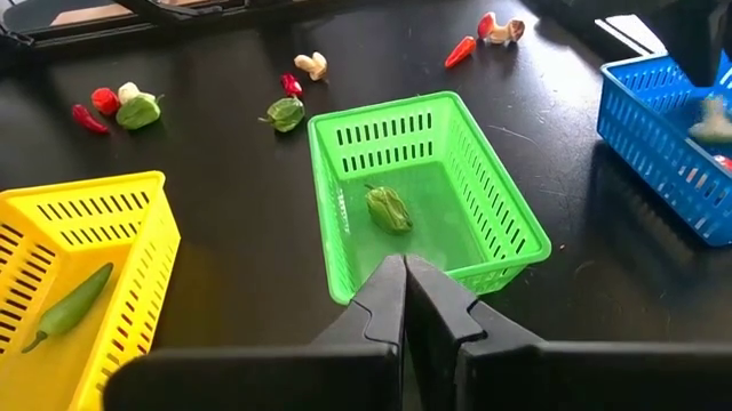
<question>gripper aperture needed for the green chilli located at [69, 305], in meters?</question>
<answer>Around 0.019 m across.</answer>
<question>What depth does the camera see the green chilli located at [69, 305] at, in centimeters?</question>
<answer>Roughly 23.7 cm.</answer>
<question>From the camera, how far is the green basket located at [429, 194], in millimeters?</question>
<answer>291 mm or so.</answer>
